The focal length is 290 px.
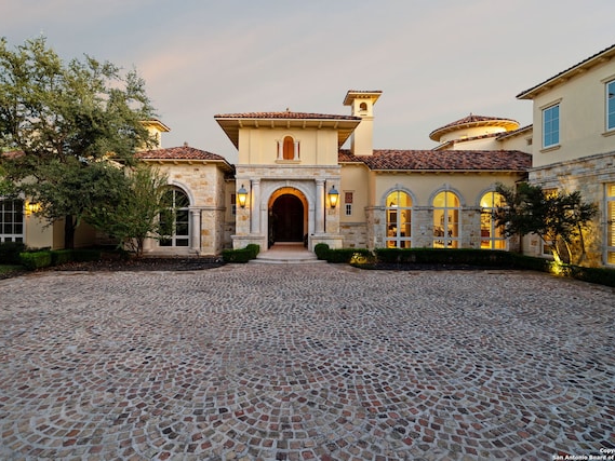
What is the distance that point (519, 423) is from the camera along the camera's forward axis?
2768 mm

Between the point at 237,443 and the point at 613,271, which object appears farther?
the point at 613,271

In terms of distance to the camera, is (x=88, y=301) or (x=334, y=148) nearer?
(x=88, y=301)

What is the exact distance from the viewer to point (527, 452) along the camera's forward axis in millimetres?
2415

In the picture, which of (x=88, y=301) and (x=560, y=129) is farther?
(x=560, y=129)

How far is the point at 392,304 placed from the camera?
668cm

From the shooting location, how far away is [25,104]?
11579 mm

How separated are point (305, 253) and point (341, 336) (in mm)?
10043

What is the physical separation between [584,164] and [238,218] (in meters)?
14.3

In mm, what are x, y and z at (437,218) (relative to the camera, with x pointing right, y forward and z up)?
(7327, 16741, 687)

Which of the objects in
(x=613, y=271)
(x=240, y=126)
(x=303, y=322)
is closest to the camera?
(x=303, y=322)

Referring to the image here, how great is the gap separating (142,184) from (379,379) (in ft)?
39.8

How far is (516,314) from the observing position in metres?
6.11

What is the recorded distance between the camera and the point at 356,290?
799 cm

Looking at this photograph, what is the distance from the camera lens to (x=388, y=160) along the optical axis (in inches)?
683

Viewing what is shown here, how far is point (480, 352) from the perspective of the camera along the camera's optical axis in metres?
4.27

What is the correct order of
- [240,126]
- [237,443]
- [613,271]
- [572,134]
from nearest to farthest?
[237,443], [613,271], [572,134], [240,126]

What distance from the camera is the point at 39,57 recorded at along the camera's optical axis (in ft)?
37.5

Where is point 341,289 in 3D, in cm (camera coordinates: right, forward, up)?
(91, 810, -164)

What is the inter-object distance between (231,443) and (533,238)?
15362mm

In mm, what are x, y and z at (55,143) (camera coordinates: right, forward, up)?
(-11075, 12447, 3853)

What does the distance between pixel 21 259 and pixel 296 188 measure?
1204 cm

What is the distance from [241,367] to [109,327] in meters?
2.93
